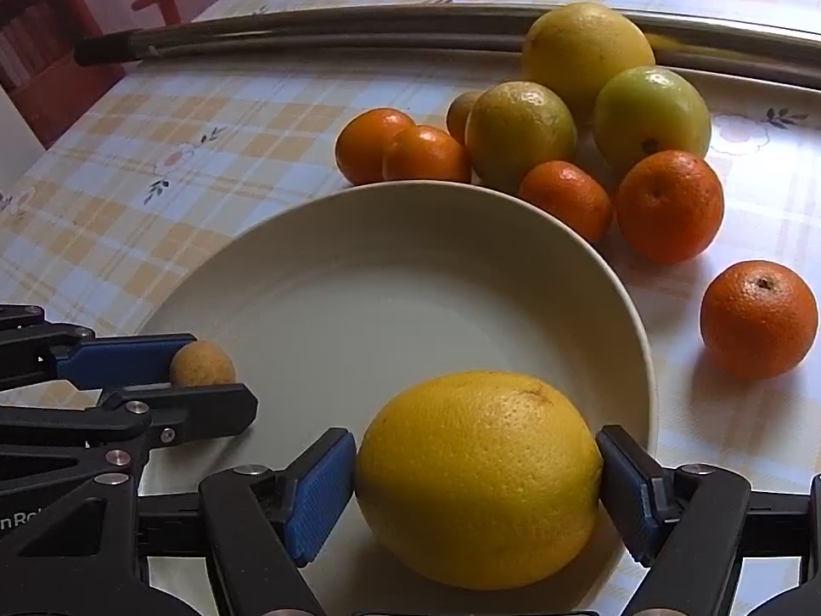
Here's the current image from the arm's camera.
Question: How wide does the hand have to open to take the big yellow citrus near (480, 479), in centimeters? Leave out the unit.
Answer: 4.9

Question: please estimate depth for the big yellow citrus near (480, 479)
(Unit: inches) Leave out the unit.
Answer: 4.5

